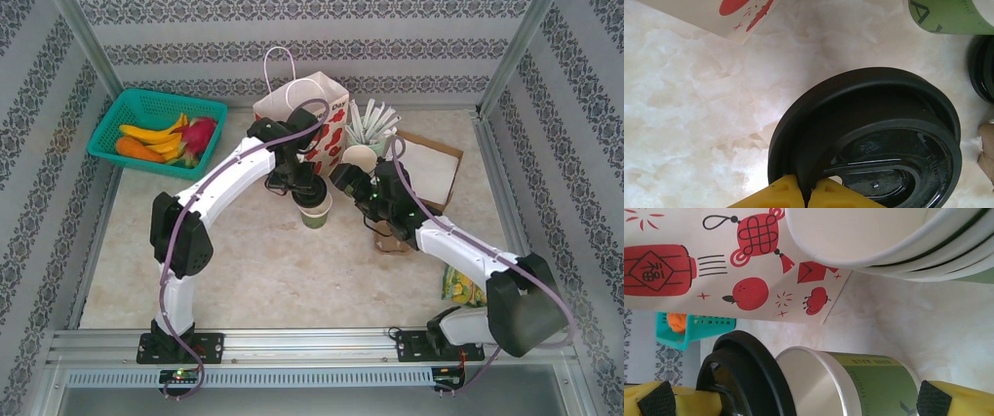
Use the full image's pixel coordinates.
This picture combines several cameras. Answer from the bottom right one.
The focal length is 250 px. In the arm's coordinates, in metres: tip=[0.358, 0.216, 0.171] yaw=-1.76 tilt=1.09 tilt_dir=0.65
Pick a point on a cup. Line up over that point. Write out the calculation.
Cup: at (872, 398)
Going straight down, the gripper lands at: (973, 368)
Gap right in the picture ≈ -0.028 m
Gap up in the picture ≈ -0.015 m
Picture right, in the arm's axes = (cos(yaw), sin(yaw)) = (cos(-1.76), sin(-1.76)) = (-0.188, -0.982)
Picture up, in the arm's axes = (-sin(yaw), cos(yaw)) = (0.982, -0.188)
Move = gap right · picture right + gap up · picture up = -0.028 · (-0.188, -0.982) + (-0.015) · (0.982, -0.188) = (-0.009, 0.030) m
Goal = tip + move = (0.358, 0.216) + (-0.009, 0.030) = (0.349, 0.246) m
Length of the move = √((-0.009)² + 0.030²) = 0.031 m
Lined up already (within 0.02 m)? 0.031 ≥ 0.02, so no
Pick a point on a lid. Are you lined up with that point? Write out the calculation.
Lid: at (753, 392)
Going straight down, the gripper lands at: (973, 368)
Gap right in the picture ≈ -0.047 m
Gap up in the picture ≈ -0.007 m
Picture right, in the arm's axes = (cos(yaw), sin(yaw)) = (cos(-1.76), sin(-1.76)) = (-0.188, -0.982)
Picture up, in the arm's axes = (-sin(yaw), cos(yaw)) = (0.982, -0.188)
Move = gap right · picture right + gap up · picture up = -0.047 · (-0.188, -0.982) + (-0.007) · (0.982, -0.188) = (0.002, 0.047) m
Goal = tip + move = (0.358, 0.216) + (0.002, 0.047) = (0.360, 0.263) m
Length of the move = √(0.002² + 0.047²) = 0.047 m
Lined up (within 0.02 m)? 0.047 ≥ 0.02, so no
